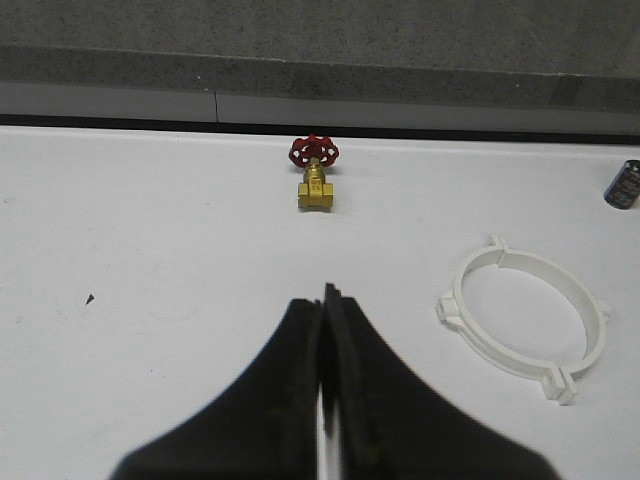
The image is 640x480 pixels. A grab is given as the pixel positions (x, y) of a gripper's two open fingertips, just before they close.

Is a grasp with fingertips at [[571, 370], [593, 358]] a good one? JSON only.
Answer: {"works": false, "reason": "too_narrow"}

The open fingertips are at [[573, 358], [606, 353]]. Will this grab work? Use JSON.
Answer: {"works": false, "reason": "finger_hits_object"}

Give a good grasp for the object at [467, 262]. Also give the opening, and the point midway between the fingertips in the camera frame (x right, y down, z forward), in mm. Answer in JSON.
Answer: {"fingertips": [[572, 344], [608, 368]], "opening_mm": 30, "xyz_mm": [215, 111, 395]}

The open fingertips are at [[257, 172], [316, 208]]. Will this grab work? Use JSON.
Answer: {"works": false, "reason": "finger_hits_object"}

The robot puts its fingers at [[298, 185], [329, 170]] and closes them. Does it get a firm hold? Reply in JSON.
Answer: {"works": false, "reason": "too_narrow"}

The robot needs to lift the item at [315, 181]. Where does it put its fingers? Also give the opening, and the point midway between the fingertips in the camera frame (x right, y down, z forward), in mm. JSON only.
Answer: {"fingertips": [[294, 175], [334, 180]], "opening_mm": 42, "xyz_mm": [-7, -41, 506]}

